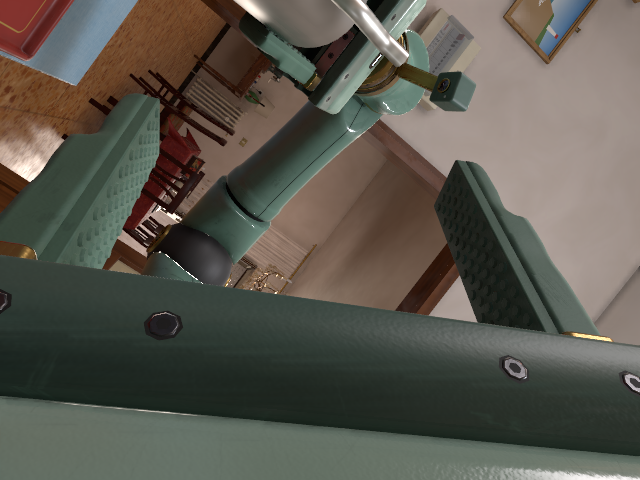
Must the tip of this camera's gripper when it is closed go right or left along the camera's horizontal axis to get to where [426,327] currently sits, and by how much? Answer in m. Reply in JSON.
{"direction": "right", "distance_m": 0.020}

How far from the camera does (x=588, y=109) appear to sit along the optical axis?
210.9 cm

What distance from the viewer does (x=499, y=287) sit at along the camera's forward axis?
11.4cm

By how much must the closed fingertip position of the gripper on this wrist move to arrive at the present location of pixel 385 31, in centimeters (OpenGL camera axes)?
(3.7, 7.8, -8.0)

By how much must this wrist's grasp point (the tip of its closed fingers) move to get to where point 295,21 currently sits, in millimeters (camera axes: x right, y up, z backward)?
(-9, 84, -81)

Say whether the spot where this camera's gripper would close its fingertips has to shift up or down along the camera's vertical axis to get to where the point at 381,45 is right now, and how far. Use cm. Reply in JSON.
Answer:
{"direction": "up", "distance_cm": 7.3}

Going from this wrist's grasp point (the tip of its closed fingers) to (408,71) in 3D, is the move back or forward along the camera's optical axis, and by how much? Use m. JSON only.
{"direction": "forward", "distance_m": 0.221}

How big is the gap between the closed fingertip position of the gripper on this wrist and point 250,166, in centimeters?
33.4

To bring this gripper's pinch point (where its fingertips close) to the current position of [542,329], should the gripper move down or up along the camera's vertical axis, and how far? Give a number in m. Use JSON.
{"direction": "down", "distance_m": 0.047}

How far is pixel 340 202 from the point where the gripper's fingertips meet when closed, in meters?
6.869

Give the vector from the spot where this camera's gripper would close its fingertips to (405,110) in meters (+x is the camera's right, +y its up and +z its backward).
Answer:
(0.087, 0.099, -0.293)

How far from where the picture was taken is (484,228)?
126mm

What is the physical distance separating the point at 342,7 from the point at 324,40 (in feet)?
0.166

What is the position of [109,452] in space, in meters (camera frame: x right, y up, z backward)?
(-0.021, -0.021, -0.045)

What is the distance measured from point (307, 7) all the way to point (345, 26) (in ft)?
0.137

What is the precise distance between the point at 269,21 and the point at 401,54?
7.1cm

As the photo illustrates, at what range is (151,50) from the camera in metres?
3.963

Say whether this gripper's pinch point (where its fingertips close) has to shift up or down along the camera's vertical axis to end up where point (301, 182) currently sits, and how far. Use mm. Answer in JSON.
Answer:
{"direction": "up", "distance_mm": 33}

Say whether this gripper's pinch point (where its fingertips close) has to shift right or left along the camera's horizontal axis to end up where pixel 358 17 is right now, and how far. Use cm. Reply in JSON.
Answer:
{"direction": "right", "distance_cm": 2.2}

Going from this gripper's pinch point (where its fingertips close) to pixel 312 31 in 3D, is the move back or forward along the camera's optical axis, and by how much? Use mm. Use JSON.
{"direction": "forward", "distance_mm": 96}
